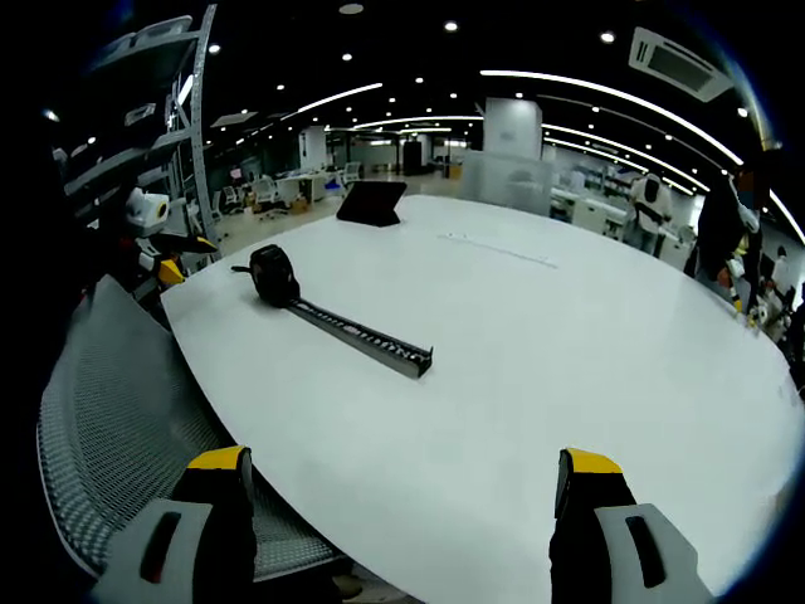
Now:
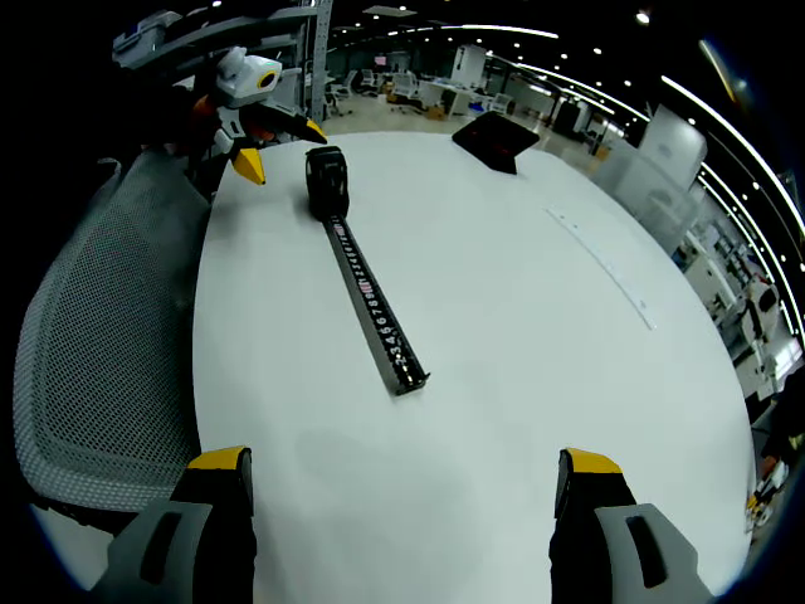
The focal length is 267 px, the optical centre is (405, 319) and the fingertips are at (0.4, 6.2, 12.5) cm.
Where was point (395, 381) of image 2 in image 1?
[414, 369]
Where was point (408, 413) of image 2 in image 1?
[432, 383]
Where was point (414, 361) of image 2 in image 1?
[416, 350]
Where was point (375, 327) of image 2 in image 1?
[374, 347]
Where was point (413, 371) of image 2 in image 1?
[420, 355]
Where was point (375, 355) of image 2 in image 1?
[384, 362]
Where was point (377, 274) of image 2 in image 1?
[354, 319]
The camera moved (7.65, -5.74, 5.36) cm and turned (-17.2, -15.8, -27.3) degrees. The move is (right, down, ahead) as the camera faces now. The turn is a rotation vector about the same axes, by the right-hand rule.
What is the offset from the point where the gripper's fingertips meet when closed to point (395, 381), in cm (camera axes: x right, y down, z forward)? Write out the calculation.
In image 1: (414, 369)
Lens distortion: small
With the camera's turn undone = (414, 369) rotated by (17.2, 15.8, 27.3) degrees = (481, 307)
Shift in x = 481 - 395 = 86 px
Pixels from centre = 481 - 405 = 76 px
Depth = (focal length × move right - pixels from centre × move ahead) / shift = (267 × 7.65 - 76 × 5.36) / 86 = (2042.55 - 407.36) / 86 = 1635.19 / 86 = 19.0 cm
Right of the camera = (x - centre x) × depth / focal length = (395 - 405) × 19.0 / 267 = -0.7 cm
Down from the camera = (y - centre y) × depth / focal length = (381 - 319) × 19.0 / 267 = 4.4 cm
From the fingertips = (right, down, depth) - fingertips = (-0.7, 4.4, 19.0) - (0.4, 6.2, 12.5) = (-1.1, -1.8, 6.5) cm
Between the fingers? no
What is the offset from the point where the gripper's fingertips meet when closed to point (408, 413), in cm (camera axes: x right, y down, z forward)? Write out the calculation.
In image 1: (432, 383)
Lens distortion: small
With the camera's turn undone = (432, 383) rotated by (17.2, 15.8, 27.3) degrees = (491, 328)
Shift in y = 328 - 413 = -85 px
Pixels from centre = 328 - 319 = 9 px
Depth = (focal length × move down - pixels from centre × move ahead) / shift = (267 × (-5.74) - 9 × 5.36) / (-85) = (-1532.58 - 48.24) / (-85) = -1580.82 / (-85) = 18.6 cm
Right of the camera ≈ 0.2 cm
Down from the camera ≈ 6.8 cm
From the fingertips = (right, down, depth) - fingertips = (0.2, 6.8, 18.6) - (0.4, 6.2, 12.5) = (-0.2, 0.6, 6.1) cm
Between the fingers? no
